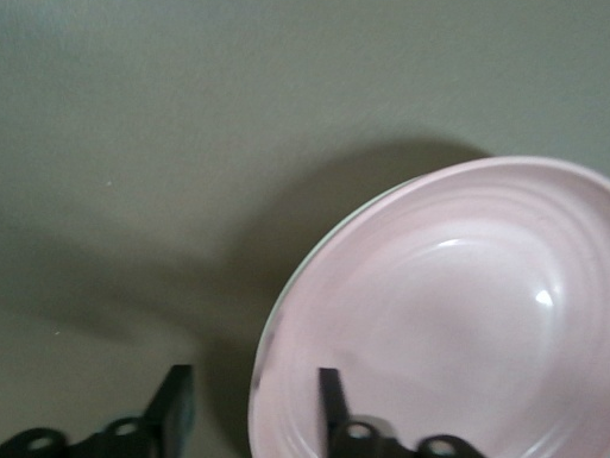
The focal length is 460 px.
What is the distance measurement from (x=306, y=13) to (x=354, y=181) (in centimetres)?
6.8

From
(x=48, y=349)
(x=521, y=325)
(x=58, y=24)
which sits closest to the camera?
(x=58, y=24)

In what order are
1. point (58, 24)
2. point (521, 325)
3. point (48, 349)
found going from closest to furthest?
point (58, 24) → point (48, 349) → point (521, 325)

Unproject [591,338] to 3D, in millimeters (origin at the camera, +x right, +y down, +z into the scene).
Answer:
(134, 51, 220)

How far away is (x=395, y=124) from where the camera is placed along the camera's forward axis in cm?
19.4

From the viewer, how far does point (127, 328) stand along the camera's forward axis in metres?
0.189

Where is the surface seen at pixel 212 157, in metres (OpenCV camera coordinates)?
(-0.037, -0.028, 0.181)

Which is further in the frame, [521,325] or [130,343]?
[521,325]

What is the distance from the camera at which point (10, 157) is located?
6.53 inches

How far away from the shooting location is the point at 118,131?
0.172 meters

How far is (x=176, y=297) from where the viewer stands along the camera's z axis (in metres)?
0.191

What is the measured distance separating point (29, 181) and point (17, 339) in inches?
2.57

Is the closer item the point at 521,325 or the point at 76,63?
the point at 76,63

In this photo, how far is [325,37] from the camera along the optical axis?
180mm

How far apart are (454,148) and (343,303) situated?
82 millimetres

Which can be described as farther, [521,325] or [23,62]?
[521,325]

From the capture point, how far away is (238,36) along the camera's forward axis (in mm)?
173

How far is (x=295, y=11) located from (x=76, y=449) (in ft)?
0.530

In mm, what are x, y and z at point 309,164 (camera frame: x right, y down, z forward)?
(2, -26, 190)

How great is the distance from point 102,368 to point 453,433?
16.5cm

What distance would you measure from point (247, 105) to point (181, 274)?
7.4 cm

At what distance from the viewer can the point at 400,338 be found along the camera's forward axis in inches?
8.11

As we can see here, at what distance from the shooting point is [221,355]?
0.200 metres
